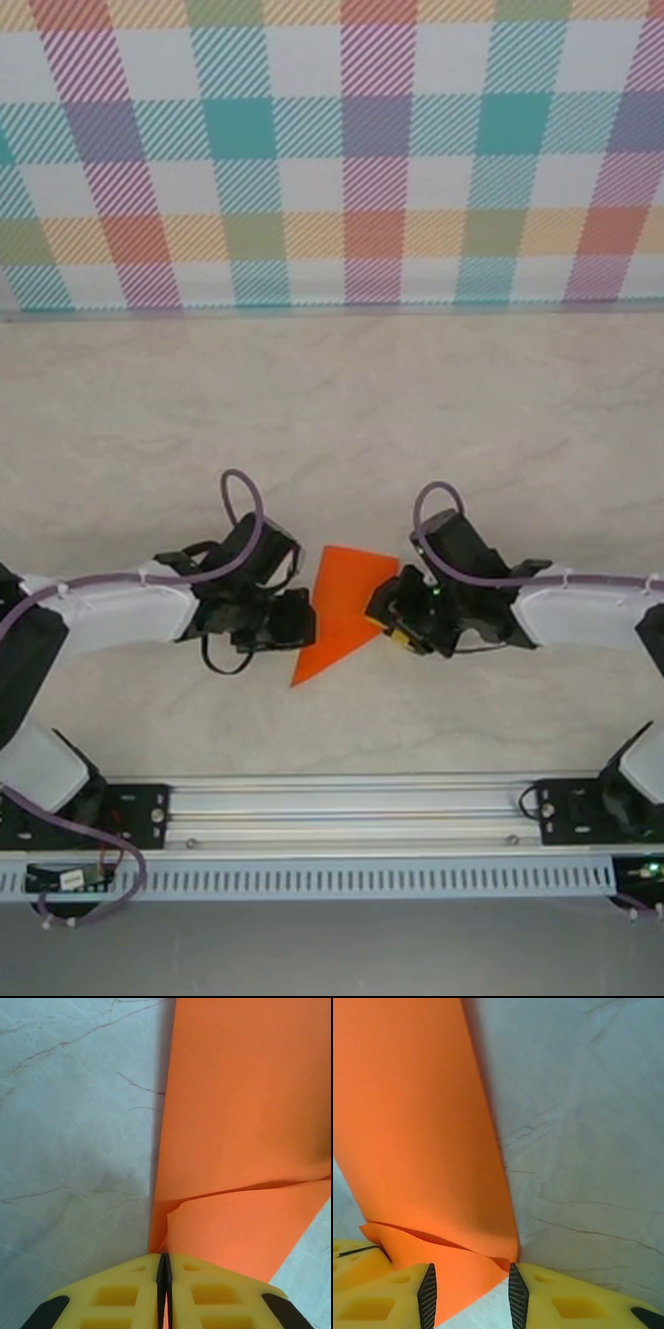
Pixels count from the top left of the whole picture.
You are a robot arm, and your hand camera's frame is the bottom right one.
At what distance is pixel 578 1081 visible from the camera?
0.201 feet

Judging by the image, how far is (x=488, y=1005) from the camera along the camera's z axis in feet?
0.211

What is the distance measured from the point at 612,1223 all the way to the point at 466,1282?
0.070 meters

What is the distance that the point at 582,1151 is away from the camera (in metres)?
0.067

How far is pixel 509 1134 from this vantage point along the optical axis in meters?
0.076

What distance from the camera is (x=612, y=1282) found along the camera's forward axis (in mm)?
78

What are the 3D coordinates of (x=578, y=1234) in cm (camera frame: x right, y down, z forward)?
(2.1, 1.9, 7.8)

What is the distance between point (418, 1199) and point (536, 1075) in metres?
0.069

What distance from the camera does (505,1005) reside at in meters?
0.062

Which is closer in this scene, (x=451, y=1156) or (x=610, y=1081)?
(x=610, y=1081)

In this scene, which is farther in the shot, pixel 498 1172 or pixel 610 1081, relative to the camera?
pixel 498 1172

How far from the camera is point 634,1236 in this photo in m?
0.069

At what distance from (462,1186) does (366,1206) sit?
0.074m

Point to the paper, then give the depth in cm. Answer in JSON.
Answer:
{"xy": [397, 1123], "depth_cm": 9.8}

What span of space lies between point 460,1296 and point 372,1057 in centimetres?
10.1

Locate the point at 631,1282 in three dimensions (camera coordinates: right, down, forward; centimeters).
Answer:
(3.3, 3.0, 7.5)

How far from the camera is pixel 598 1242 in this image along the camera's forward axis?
7.5 cm
